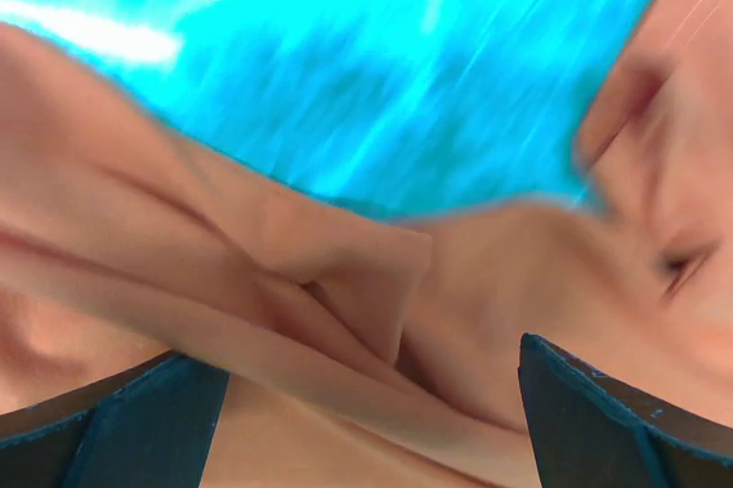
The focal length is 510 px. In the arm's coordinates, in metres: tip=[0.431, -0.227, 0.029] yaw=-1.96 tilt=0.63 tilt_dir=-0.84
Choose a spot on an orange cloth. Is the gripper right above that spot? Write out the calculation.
Orange cloth: at (372, 465)
Going straight down, the gripper lands at: (365, 330)
Gap right in the image ≈ 0.003 m
Gap up in the image ≈ -0.056 m
Image right, in the arm's axes = (cos(yaw), sin(yaw)) = (cos(-1.96), sin(-1.96)) = (-0.379, -0.925)
Image up, in the arm's axes = (-sin(yaw), cos(yaw)) = (0.925, -0.379)
Move = gap right · image right + gap up · image up = 0.003 · (-0.379, -0.925) + (-0.056) · (0.925, -0.379) = (-0.053, 0.018) m
New position = tip + move = (0.431, -0.227) + (-0.053, 0.018) = (0.378, -0.209) m
Distance to move = √((-0.053)² + 0.018²) = 0.056 m
Lined up (within 0.02 m)? 0.056 ≥ 0.02, so no
